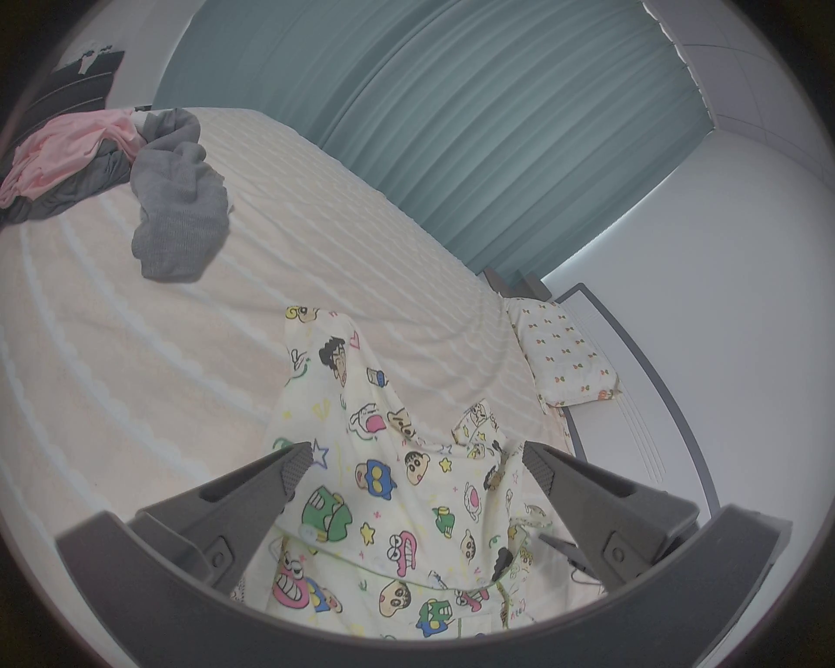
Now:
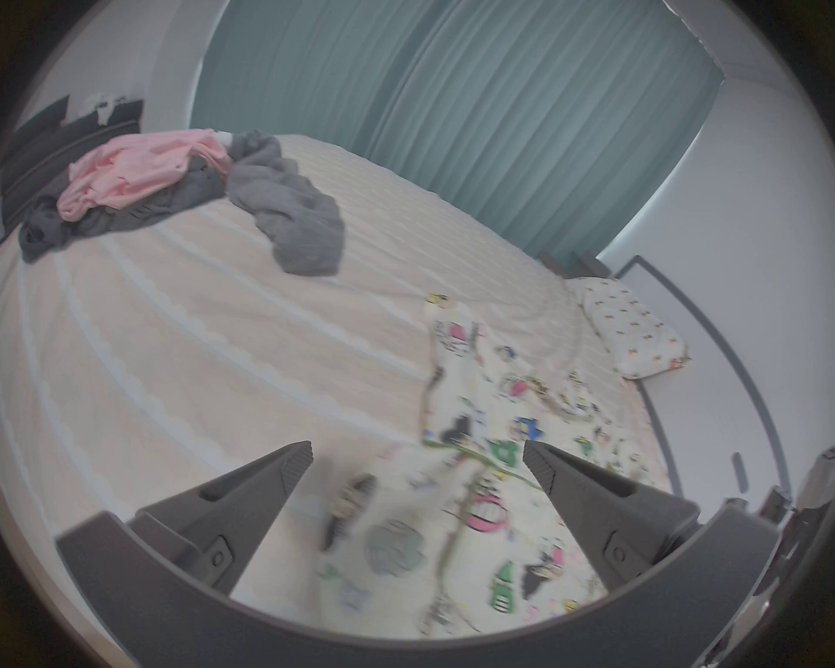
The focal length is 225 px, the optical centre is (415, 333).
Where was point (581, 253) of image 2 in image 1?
[526, 273]
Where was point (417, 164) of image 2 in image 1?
[372, 160]
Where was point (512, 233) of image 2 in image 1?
[459, 245]
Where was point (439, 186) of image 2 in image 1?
[390, 186]
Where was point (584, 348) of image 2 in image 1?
[504, 374]
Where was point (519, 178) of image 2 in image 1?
[474, 190]
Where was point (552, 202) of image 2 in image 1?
[504, 218]
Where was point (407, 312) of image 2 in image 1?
[262, 331]
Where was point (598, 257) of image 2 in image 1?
[542, 279]
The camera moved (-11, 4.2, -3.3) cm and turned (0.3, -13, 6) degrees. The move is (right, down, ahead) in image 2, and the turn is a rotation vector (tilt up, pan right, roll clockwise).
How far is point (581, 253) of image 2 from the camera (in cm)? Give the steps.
Match in image 1: (526, 273)
Lens distortion: too large to triangulate
Estimated depth ≈ 136.3 cm
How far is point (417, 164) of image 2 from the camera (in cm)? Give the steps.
Match in image 1: (372, 160)
Lens distortion: too large to triangulate
Estimated depth ≈ 112.8 cm
